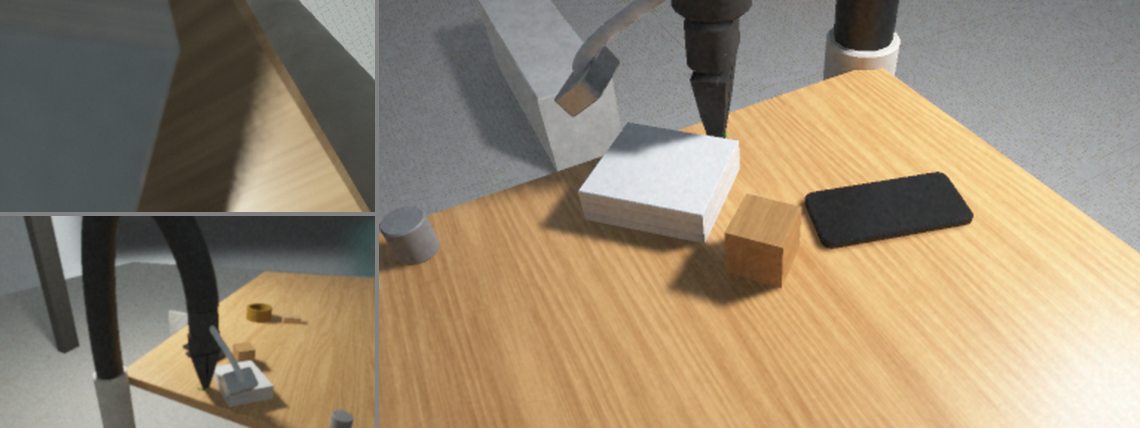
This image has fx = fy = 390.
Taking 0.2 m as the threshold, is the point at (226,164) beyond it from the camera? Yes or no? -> No
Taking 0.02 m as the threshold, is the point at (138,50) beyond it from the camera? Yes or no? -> Yes
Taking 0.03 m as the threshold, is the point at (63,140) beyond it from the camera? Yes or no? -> Yes
